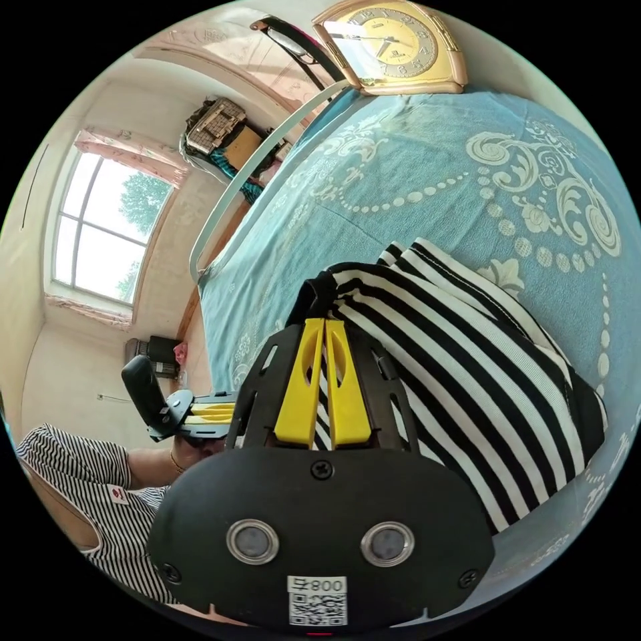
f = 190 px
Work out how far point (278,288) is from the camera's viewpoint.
Close to 34.8 centimetres.
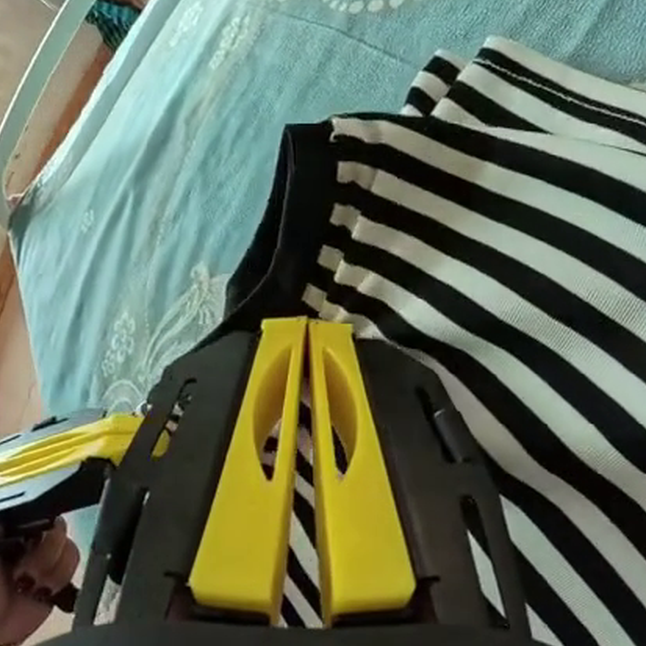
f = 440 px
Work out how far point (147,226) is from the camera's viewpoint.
Close to 38.7 centimetres.
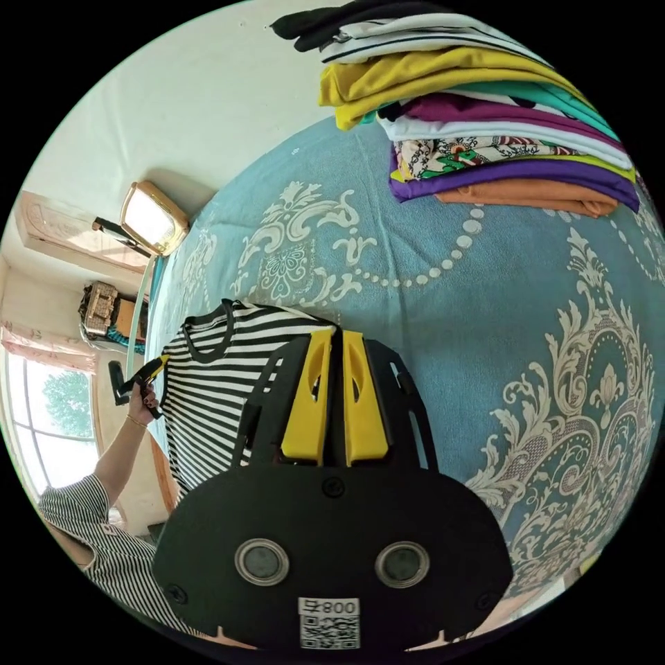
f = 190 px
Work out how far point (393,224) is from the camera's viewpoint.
Close to 22.9 centimetres.
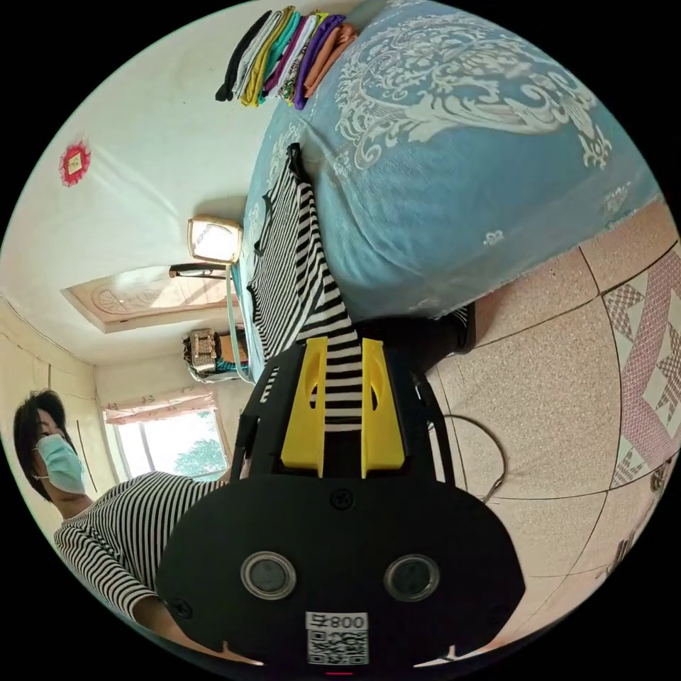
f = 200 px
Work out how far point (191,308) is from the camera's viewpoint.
Close to 219.9 centimetres.
